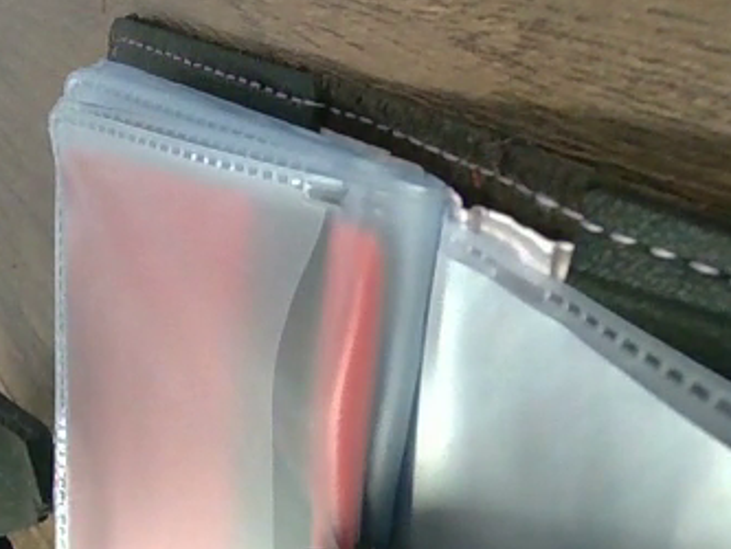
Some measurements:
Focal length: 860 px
The surface at (435, 128) has a depth from the camera of 8.6 cm.
Judging by eye, the surface at (580, 165) is 7.3 cm from the camera.
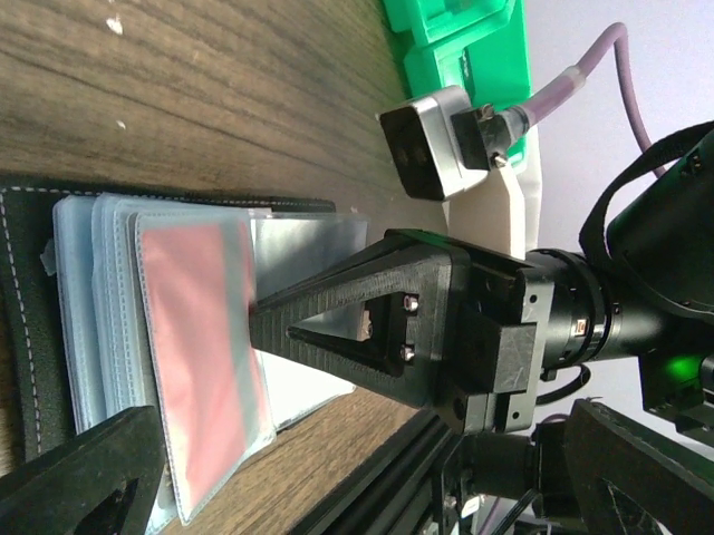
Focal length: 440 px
The surface at (393, 104) has a depth from the camera of 33.1 cm.
Judging by eye, the surface at (408, 50) is 34.5 cm from the camera.
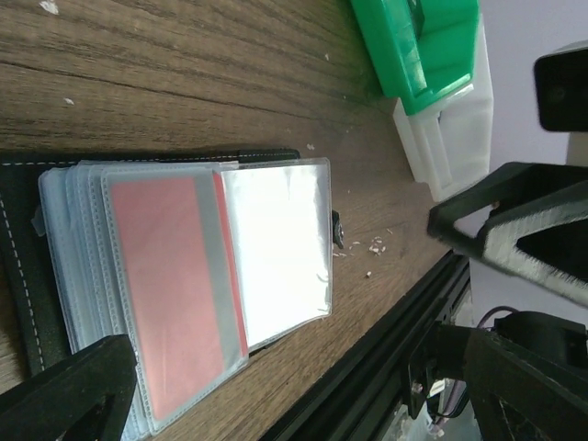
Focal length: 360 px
The surface at (197, 424) has a depth from the camera of 16.0 cm.
Judging by eye, the surface at (570, 161) is 20.8 cm from the camera.
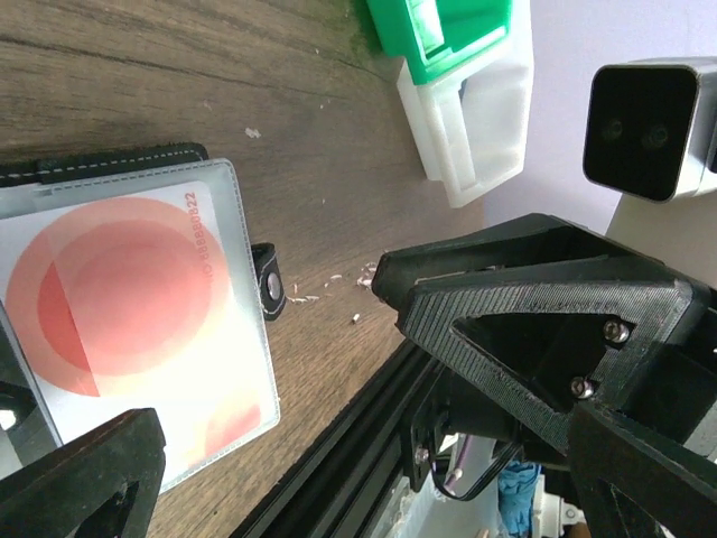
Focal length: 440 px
The surface at (393, 202) has a depth from the camera of 32.4 cm.
Judging by eye, the surface at (213, 278) is 13.0 cm from the camera.
